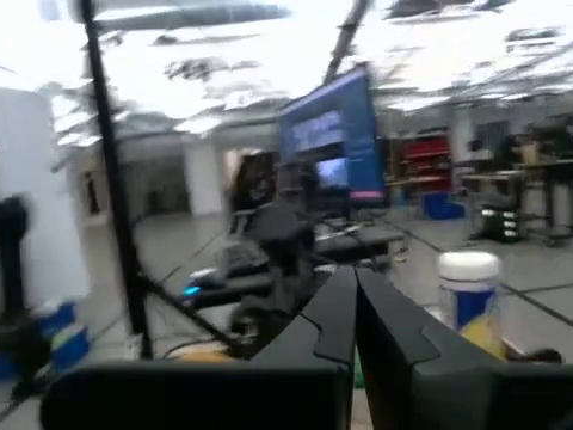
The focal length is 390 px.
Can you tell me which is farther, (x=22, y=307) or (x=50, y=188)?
(x=50, y=188)

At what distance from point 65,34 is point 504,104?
5.014m

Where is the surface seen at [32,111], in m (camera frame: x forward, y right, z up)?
(4.115, -2.563, 1.048)

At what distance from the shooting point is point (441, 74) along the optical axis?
4.563 metres

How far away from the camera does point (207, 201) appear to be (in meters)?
5.081

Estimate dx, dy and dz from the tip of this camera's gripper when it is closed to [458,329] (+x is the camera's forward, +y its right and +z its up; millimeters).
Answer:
(577, 299, -192)

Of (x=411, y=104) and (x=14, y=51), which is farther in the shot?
(x=411, y=104)

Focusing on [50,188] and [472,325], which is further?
[50,188]

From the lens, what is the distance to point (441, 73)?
4559mm

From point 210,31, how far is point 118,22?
92.7cm

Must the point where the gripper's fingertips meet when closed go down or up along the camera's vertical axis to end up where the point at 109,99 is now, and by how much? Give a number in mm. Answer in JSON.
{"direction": "up", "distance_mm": 234}

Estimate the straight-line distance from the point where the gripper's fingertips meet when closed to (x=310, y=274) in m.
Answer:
0.427

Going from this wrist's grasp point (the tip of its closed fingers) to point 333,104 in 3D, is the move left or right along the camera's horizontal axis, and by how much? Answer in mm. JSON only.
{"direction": "right", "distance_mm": 139}

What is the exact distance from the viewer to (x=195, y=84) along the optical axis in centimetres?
473.8

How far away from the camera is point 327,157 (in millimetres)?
1362

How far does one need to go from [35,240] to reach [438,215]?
15.569ft

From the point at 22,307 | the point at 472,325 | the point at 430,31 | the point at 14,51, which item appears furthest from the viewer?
the point at 430,31

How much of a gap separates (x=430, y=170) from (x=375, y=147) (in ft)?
13.427

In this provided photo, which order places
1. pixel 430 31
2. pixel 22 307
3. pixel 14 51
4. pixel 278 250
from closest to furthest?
pixel 278 250, pixel 22 307, pixel 14 51, pixel 430 31

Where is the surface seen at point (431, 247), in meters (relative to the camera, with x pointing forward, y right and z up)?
(4.342, 1.685, -0.381)

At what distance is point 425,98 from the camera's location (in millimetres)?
4650

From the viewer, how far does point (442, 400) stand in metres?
0.047

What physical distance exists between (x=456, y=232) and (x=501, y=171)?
3.019 feet

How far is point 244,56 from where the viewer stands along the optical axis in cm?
462.0

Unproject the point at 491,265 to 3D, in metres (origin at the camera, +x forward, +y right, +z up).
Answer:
(0.665, 0.370, -0.092)

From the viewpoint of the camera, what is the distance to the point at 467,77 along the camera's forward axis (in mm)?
4521

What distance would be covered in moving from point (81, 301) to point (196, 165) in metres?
2.017
